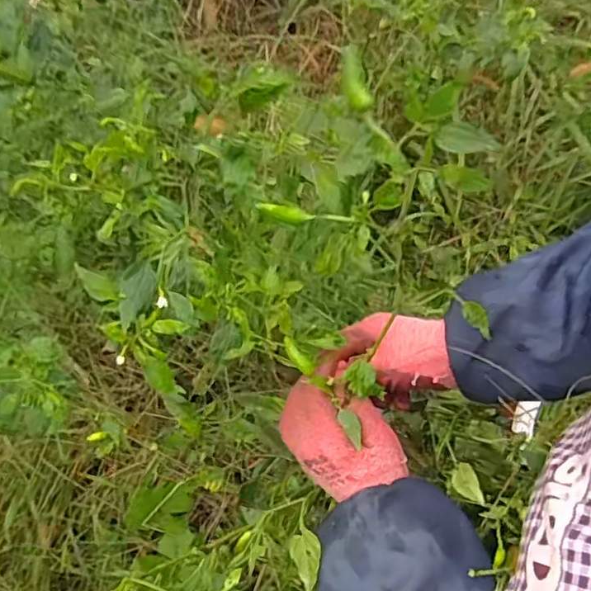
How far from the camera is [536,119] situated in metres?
1.064

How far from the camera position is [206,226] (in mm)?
459

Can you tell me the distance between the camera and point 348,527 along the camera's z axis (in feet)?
1.185

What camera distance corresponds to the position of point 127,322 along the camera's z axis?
0.375 metres

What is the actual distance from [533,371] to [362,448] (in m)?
0.128

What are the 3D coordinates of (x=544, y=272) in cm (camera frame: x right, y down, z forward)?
(17.1, -1.2, 39.1)

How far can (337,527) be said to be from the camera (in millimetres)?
367

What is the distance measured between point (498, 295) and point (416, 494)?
149 millimetres

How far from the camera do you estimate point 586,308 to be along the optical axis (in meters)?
0.356

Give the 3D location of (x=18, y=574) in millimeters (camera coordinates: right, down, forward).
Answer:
(-482, 490, 924)

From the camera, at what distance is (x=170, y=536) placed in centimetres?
98.0

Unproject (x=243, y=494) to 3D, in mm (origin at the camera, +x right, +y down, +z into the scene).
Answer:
(-59, 233, 620)

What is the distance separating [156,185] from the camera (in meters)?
0.447

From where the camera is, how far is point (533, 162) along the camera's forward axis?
3.607ft

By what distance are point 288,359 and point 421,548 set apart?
0.510 feet
